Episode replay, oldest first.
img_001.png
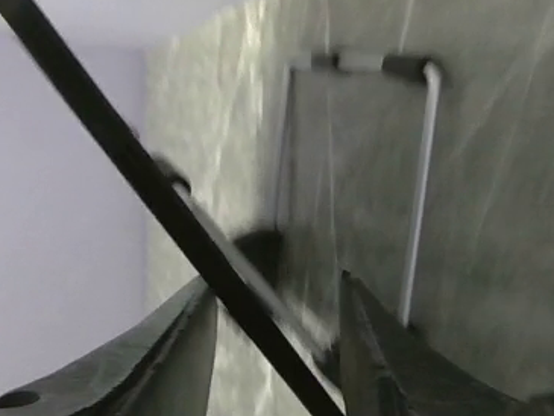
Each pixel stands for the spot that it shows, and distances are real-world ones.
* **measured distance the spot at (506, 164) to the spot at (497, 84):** 1.1 inches
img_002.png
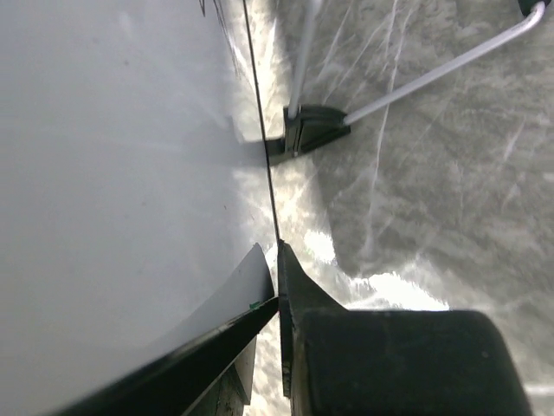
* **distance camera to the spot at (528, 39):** 5.7 inches
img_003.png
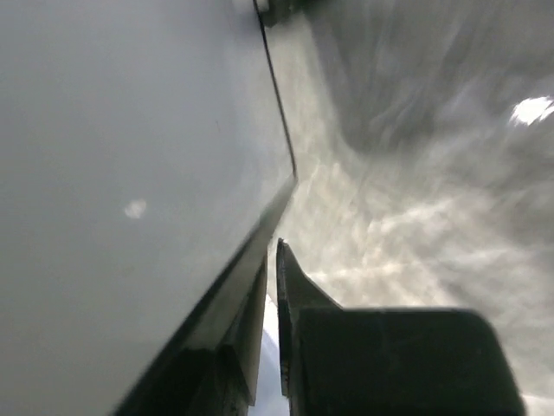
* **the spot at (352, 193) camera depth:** 8.5 inches
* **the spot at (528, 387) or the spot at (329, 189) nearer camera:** the spot at (528, 387)
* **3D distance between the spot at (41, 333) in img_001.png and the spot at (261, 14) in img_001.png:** 24.3 inches
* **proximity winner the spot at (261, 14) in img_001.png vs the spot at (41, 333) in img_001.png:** the spot at (261, 14) in img_001.png
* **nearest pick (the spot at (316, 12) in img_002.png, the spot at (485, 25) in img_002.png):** the spot at (485, 25) in img_002.png
